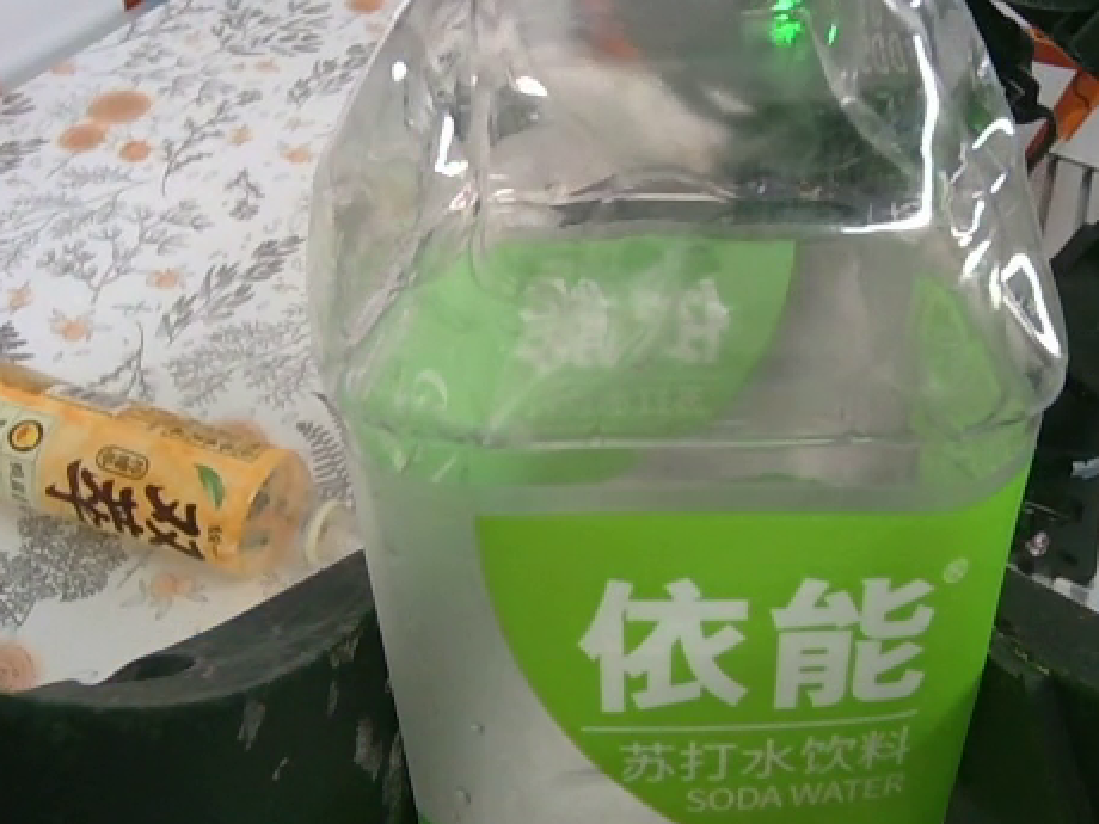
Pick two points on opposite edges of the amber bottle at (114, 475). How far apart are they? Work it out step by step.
Actual size ~ 5.9 cm
Endpoints: (98, 530), (136, 404)
Apparent size = sqrt((136 - 98)**2 + (530 - 404)**2) = 132 px
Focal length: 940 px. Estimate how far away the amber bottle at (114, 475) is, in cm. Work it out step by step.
Depth = focal length * actual size / apparent size = 940 * 5.9 / 132 = 42.0 cm
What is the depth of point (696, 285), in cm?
6.5
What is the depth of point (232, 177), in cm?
63.3
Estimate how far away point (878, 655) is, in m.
0.070
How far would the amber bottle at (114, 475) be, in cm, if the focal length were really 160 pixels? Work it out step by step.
Depth = focal length * actual size / apparent size = 160 * 5.9 / 132 = 7.2 cm
